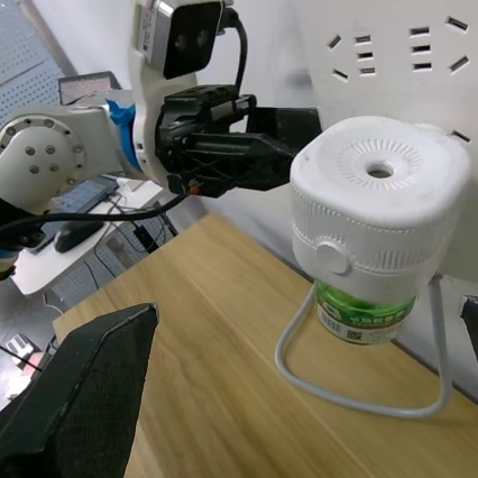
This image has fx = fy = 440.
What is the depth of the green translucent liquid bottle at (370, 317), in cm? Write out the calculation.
Real size ~ 3.7 cm
Opposite edges: (317, 309), (401, 322)
Apparent size = sqrt((401 - 317)**2 + (322 - 309)**2) = 85 px
Depth = focal length * real size / apparent size = 440 * 3.7 / 85 = 19.2 cm
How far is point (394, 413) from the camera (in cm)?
34.9
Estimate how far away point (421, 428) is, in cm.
33.9
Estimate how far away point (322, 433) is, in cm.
36.0
